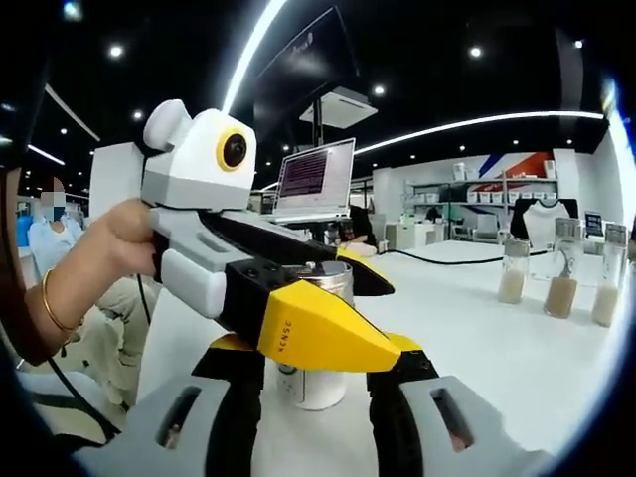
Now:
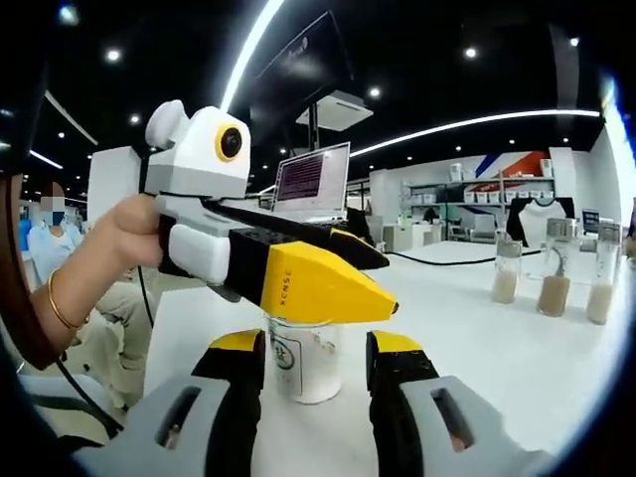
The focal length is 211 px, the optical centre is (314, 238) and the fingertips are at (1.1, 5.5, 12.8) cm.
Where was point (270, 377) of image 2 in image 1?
[271, 382]
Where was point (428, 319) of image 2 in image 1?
[434, 319]
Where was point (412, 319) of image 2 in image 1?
[415, 319]
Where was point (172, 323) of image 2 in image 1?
[169, 320]
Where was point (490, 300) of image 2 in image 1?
[497, 301]
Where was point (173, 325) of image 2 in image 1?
[170, 322]
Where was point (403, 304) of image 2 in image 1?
[406, 305]
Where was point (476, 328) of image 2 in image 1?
[483, 329]
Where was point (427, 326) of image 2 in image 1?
[430, 325]
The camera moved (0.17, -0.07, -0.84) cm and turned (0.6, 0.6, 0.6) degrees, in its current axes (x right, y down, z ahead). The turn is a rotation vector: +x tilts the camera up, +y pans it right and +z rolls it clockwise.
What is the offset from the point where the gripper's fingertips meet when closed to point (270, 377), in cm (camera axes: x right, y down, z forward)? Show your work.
Match in image 1: (271, 382)
Lens distortion: too large to triangulate
Depth ≈ 13.4 cm
Right of the camera ≈ -3.3 cm
Down from the camera ≈ 10.7 cm
Offset = (right, down, depth) − fingertips = (-3.3, 10.7, 13.4) − (1.1, 5.5, 12.8) = (-4.4, 5.2, 0.6) cm
Would the fingertips close on that exact spot? no
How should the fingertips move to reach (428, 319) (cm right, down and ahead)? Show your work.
Match in image 1: (434, 319)
Lens distortion: too large to triangulate
Depth ≈ 20.8 cm
Right of the camera ≈ 13.5 cm
Down from the camera ≈ 9.6 cm
Offset = (right, down, depth) − fingertips = (13.5, 9.6, 20.8) − (1.1, 5.5, 12.8) = (12.4, 4.1, 8.0) cm
Would the fingertips close on that exact spot? no
